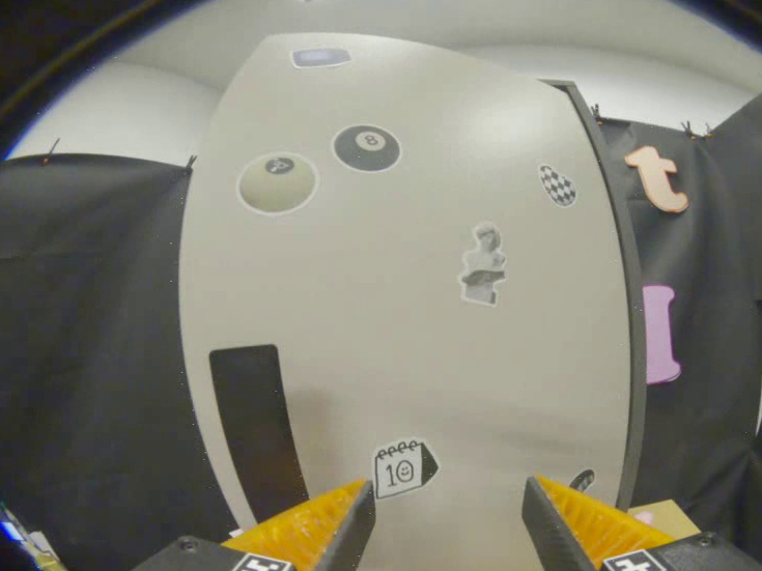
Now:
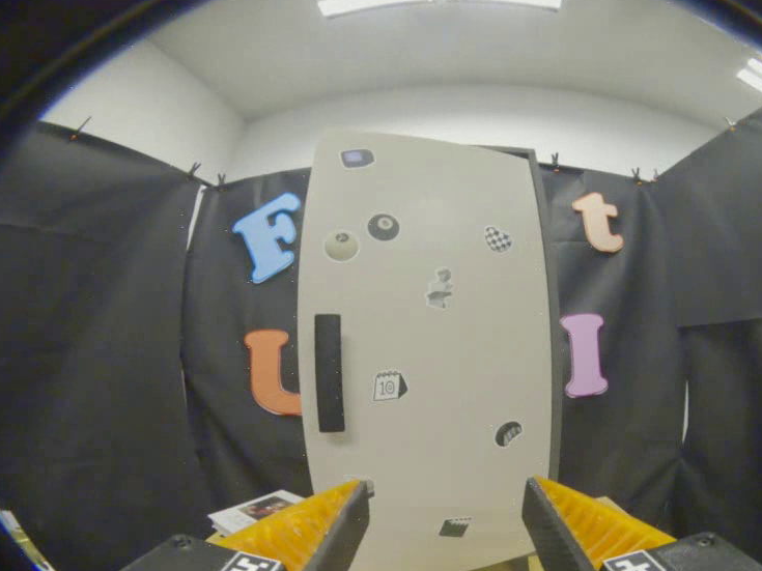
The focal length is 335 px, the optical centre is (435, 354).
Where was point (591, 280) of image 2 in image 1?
[658, 245]
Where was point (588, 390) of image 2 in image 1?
[660, 376]
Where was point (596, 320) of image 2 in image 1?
[667, 293]
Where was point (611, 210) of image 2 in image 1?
[668, 166]
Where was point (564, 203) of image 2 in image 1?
[616, 157]
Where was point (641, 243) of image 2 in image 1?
[706, 203]
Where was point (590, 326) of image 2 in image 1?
[661, 300]
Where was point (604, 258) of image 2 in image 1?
[669, 220]
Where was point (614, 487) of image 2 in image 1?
[680, 483]
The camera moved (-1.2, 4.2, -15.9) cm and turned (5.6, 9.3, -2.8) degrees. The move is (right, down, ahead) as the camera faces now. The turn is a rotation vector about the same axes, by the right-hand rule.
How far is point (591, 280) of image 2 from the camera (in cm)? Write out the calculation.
In image 1: (658, 245)
Lens distortion: too large to triangulate
Depth ~ 99.8 cm
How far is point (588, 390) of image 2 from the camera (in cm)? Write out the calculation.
In image 1: (660, 376)
Lens distortion: too large to triangulate
Depth ~ 100.3 cm
